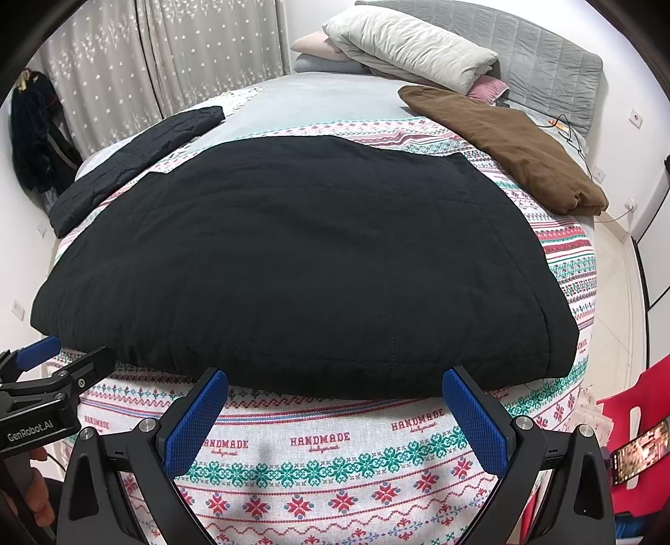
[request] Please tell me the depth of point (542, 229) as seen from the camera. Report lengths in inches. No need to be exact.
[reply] 11 in.
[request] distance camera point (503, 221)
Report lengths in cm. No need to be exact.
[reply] 22 cm.
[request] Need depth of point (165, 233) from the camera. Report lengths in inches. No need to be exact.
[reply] 8 in.
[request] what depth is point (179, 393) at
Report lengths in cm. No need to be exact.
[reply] 18 cm.
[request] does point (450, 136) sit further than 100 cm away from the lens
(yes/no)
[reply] No.
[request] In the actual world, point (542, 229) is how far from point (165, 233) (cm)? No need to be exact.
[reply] 49 cm.
